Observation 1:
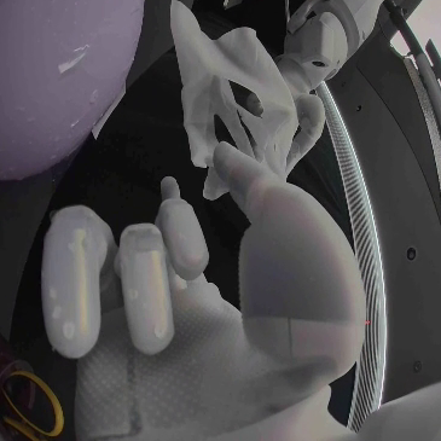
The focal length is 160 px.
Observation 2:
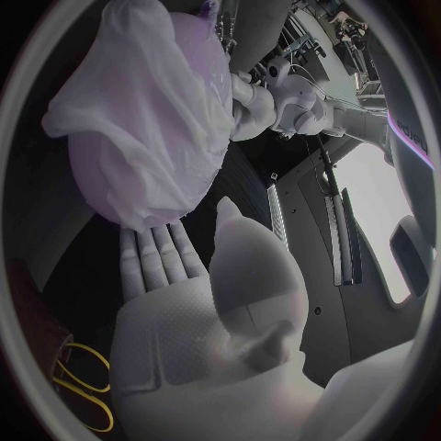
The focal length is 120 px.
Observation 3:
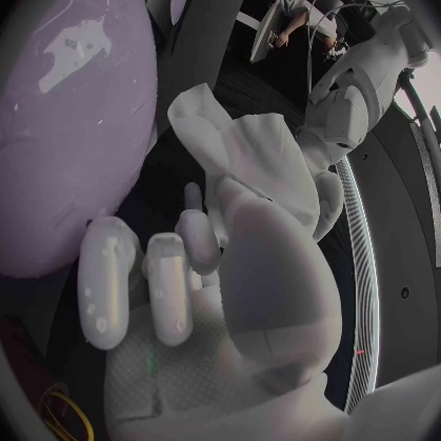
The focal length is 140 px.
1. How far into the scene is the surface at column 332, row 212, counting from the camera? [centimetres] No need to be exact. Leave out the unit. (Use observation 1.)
100
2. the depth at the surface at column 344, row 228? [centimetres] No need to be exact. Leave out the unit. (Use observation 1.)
103
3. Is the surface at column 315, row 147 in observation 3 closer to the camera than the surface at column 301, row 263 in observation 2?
Yes.
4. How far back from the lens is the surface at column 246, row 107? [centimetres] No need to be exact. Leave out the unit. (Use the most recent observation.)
117
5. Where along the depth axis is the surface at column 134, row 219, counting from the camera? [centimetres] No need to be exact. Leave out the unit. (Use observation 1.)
52
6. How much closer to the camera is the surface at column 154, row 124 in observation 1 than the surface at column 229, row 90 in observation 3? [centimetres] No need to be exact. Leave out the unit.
54
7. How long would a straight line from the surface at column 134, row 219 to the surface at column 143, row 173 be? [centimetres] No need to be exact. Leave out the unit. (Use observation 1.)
16
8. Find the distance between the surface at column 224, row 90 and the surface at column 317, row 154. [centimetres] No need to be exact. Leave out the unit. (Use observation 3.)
136
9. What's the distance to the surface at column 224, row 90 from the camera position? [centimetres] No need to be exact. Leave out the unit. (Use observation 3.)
115
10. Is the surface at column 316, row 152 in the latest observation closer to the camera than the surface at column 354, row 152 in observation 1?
Yes.
